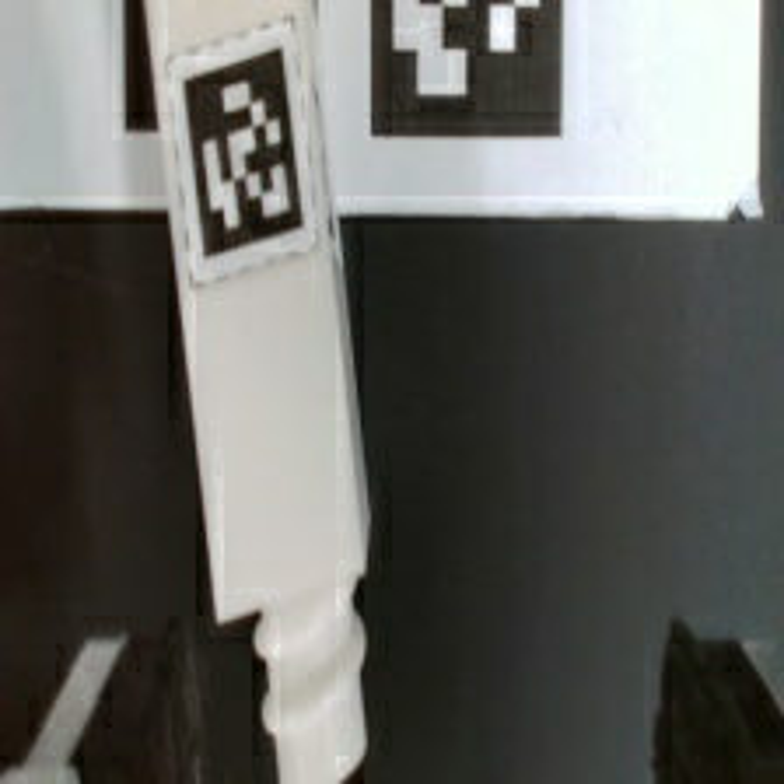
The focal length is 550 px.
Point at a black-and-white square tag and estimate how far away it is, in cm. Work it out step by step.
Position in the image: (243, 166)
Edges: (179, 158), (305, 146)
Size in pixels = √((305 - 179)² + (158 - 146)²) = 127 px
Real size ≈ 2.3 cm
Depth = focal length · real size / size in pixels = 550 · 2.3 / 127 = 10.0 cm
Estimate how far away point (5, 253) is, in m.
0.139
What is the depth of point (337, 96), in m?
0.140
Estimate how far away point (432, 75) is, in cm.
14.0
